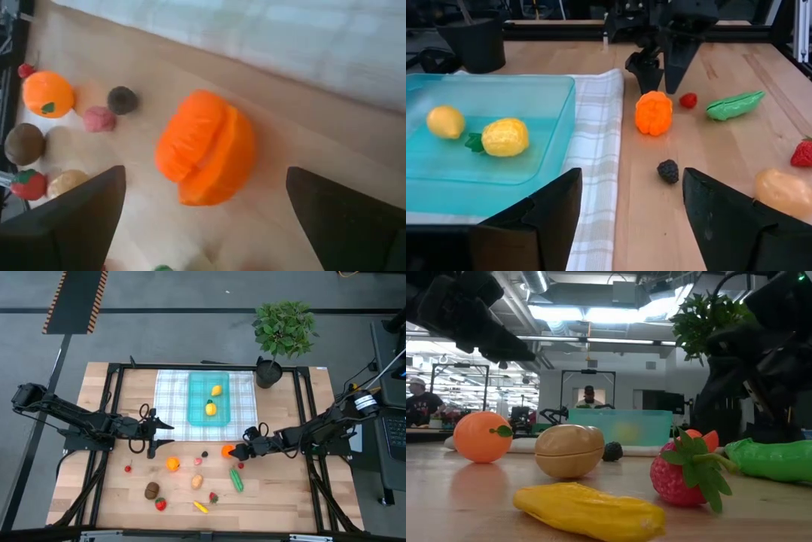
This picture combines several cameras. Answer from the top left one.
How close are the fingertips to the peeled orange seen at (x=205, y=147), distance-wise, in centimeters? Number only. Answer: 1.3
